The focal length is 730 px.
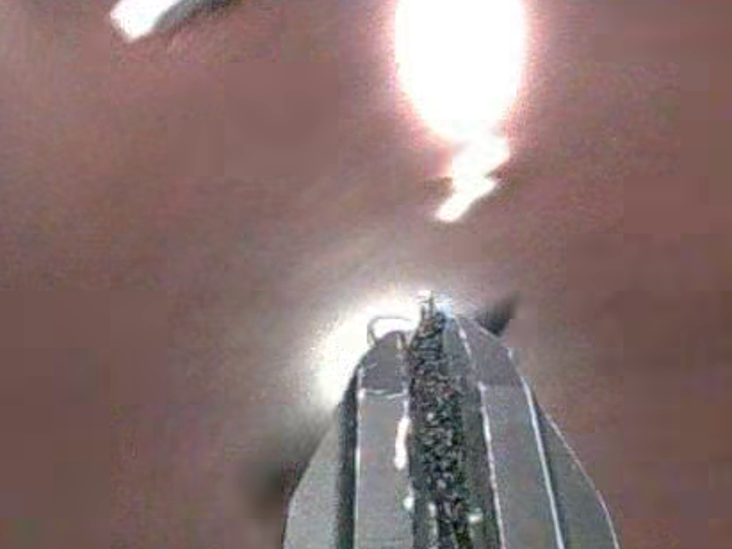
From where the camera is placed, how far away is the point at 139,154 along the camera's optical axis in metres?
0.373

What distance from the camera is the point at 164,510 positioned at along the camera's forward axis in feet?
0.798

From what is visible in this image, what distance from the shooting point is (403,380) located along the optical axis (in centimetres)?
9.1

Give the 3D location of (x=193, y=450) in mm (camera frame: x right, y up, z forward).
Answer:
(-61, -62, 256)

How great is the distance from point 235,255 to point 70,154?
5.22 inches

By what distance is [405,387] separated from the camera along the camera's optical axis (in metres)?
0.090

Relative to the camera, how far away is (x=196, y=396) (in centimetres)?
27.1

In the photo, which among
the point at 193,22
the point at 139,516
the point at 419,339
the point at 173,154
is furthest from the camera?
the point at 193,22

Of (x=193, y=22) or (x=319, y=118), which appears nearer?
(x=319, y=118)

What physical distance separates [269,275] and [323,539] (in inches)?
9.37

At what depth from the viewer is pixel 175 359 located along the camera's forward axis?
28.3 centimetres

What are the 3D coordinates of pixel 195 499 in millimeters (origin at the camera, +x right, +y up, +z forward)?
(-58, -76, 244)

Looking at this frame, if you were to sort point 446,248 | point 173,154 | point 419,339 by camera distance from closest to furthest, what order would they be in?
point 419,339 < point 446,248 < point 173,154

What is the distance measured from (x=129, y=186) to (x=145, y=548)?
186mm

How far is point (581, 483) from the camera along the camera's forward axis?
0.076 metres

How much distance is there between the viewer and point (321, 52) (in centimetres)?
40.9

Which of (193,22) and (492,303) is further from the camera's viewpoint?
(193,22)

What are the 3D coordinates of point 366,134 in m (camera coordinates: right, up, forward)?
(0.000, 0.069, 0.356)

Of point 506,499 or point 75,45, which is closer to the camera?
point 506,499

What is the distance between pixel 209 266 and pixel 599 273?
161mm

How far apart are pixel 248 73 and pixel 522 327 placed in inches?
8.93

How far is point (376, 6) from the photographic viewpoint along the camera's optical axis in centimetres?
43.2
